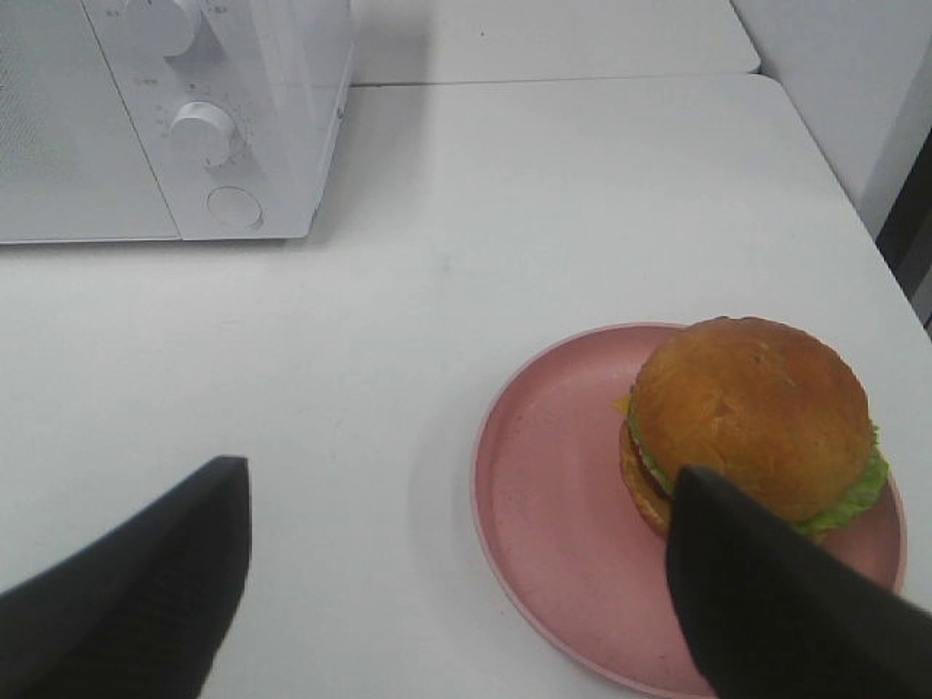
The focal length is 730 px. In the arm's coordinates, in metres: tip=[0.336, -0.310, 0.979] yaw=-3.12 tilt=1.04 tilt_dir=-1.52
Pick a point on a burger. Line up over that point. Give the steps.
Burger: at (750, 423)
Where the gripper would land: below the image
Gap right in the image ≈ 0.111 m
Gap up in the image ≈ 0.100 m
Image right, in the arm's axes = (cos(yaw), sin(yaw)) = (cos(-3.12), sin(-3.12)) = (-1.000, -0.022)
Image up, in the arm's axes = (-sin(yaw), cos(yaw)) = (0.022, -1.000)
Move = gap right · image right + gap up · image up = 0.111 · (-1.000, -0.022) + 0.100 · (0.022, -1.000) = (-0.109, -0.102) m
Target = tip + move = (0.336, -0.310) + (-0.109, -0.102) = (0.227, -0.412) m
Distance to move = √((-0.109)² + (-0.102)²) = 0.149 m
Lined up before the move (within 0.02 m)? 0.149 ≥ 0.02, so no
